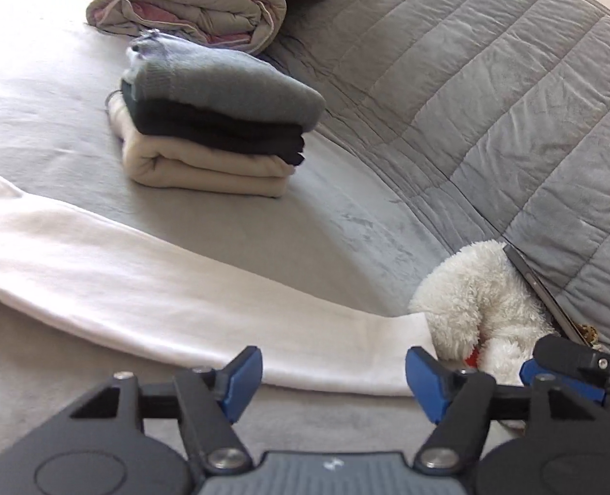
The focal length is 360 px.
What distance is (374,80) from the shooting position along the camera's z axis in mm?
740

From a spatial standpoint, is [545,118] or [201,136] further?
[545,118]

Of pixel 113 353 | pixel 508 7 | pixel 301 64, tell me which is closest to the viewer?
pixel 113 353

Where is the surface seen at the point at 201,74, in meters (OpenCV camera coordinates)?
(-0.093, -0.153, 0.284)

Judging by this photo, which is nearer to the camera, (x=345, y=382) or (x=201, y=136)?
(x=345, y=382)

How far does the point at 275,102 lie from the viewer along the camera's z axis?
336mm

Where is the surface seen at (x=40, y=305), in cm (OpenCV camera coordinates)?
(-15.1, 3.0, 16.3)

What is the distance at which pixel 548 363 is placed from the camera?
151mm

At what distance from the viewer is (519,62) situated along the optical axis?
1.805 feet

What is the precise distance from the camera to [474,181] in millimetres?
577

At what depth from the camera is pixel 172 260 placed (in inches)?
10.32

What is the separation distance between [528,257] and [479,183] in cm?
15.5

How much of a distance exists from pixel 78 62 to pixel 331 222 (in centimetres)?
48.2

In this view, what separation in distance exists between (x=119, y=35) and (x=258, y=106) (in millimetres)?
620

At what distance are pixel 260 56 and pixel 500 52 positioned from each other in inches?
25.51

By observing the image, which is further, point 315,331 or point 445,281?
point 445,281

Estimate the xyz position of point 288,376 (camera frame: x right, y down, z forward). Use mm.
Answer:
(-12, 84, 228)

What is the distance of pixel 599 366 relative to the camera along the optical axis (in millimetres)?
131

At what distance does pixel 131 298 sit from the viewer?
8.48 inches

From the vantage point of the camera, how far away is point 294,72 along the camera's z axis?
2.879ft

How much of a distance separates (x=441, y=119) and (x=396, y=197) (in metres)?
0.20

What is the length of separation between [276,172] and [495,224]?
39.1 cm

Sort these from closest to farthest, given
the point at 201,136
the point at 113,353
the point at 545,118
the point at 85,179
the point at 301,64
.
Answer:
the point at 113,353
the point at 85,179
the point at 201,136
the point at 545,118
the point at 301,64
